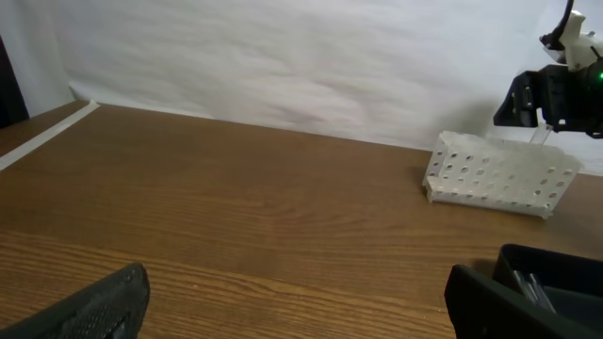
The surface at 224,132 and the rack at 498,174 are 46.8 cm apart.
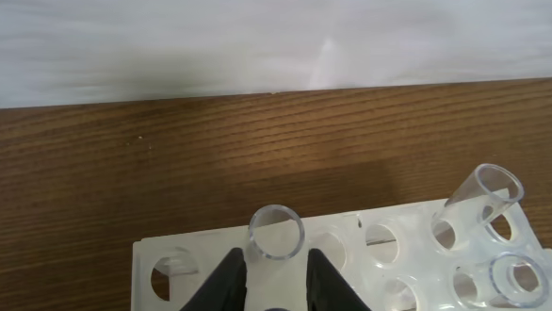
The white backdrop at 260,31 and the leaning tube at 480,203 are 17.5 cm apart.
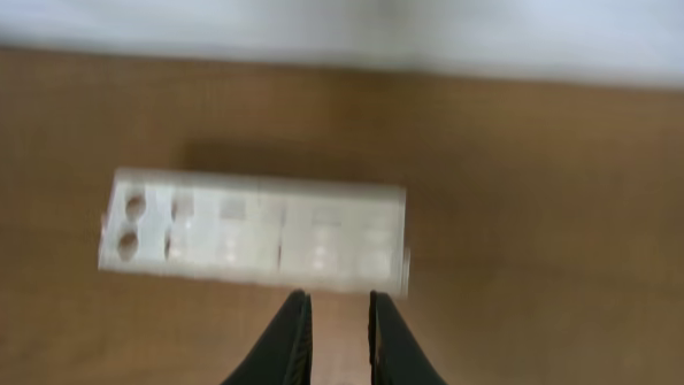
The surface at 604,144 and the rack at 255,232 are 29.0 cm apart.
